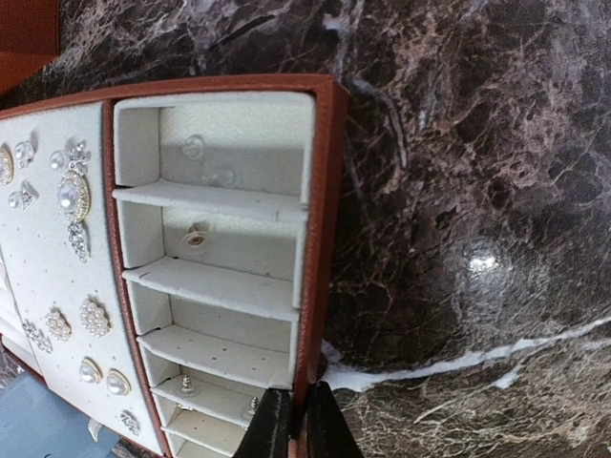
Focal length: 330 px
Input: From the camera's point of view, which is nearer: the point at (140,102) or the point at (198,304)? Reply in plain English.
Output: In the comparison between the point at (140,102) and the point at (198,304), the closer to the camera is the point at (140,102).
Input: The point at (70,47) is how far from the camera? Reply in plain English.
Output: The distance between the lens and the point at (70,47) is 3.8 inches.
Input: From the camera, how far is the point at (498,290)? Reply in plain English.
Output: The depth of the point at (498,290) is 3.2 inches.
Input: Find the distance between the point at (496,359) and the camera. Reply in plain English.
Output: The z-distance from the camera to the point at (496,359) is 3.4 inches.
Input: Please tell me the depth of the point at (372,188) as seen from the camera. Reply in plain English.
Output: The camera sees the point at (372,188) at a depth of 3.3 inches.
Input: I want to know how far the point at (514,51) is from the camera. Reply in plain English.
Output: The camera is separated from the point at (514,51) by 2.5 inches.
